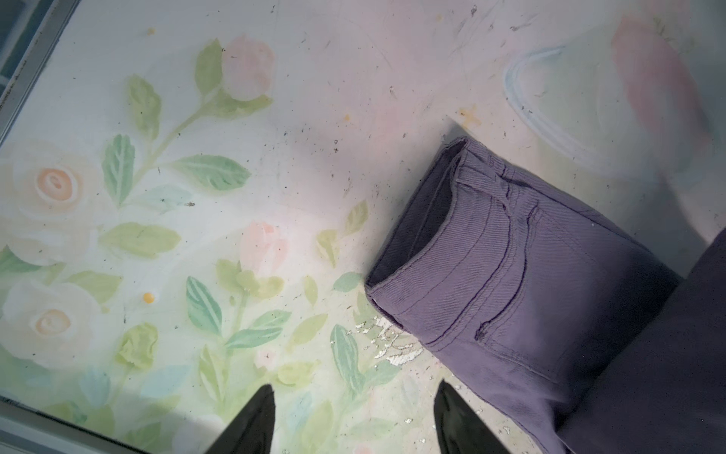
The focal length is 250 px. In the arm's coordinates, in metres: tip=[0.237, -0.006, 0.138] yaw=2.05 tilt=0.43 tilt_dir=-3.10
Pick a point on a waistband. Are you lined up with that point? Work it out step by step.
Waistband: pixel (490, 267)
Going straight down, the gripper lands at: (323, 293)
Gap right in the picture ≈ 0.131 m
Gap up in the picture ≈ 0.024 m
Picture right, in the arm's axes = (cos(yaw), sin(yaw)) = (cos(2.05), sin(2.05)) = (-0.461, 0.887)
Picture up, in the arm's axes = (-sin(yaw), cos(yaw)) = (-0.887, -0.461)
Move = gap right · picture right + gap up · picture up = 0.131 · (-0.461, 0.887) + 0.024 · (-0.887, -0.461) = (-0.082, 0.105) m
Goal = tip + move = (0.237, -0.006) + (-0.082, 0.105) = (0.155, 0.099) m
Distance to move = √((-0.082)² + 0.105²) = 0.133 m
Lined up (within 0.02 m)? 0.133 ≥ 0.02, so no
